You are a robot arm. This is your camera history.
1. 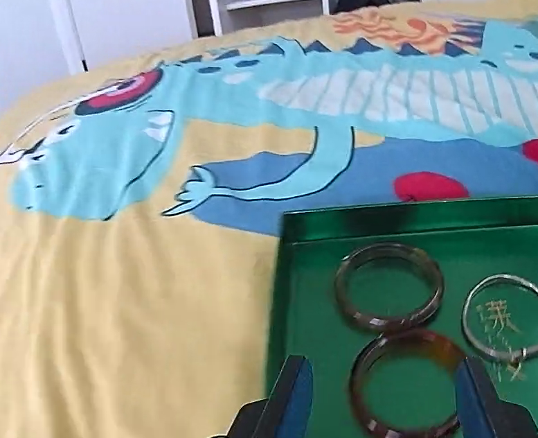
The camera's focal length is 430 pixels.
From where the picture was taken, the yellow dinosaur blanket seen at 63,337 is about 32.1 cm away.
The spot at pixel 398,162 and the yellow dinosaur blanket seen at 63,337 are 34.5 cm apart.
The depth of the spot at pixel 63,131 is 69.1 cm.
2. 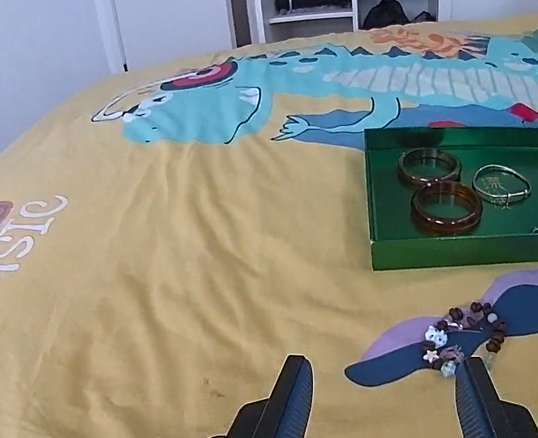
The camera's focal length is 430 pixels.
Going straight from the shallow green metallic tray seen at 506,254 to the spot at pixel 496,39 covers 88.7 cm.
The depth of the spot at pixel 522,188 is 42.1 cm.
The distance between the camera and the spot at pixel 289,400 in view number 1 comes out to 9.3 cm.
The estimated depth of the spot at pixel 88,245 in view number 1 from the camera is 40.1 cm.
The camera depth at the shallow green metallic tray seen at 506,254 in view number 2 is 33.5 cm.
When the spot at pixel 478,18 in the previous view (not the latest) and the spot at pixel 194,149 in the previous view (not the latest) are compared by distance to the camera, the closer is the spot at pixel 194,149 in the previous view (not the latest).
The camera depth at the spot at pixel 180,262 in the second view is 43.5 cm.
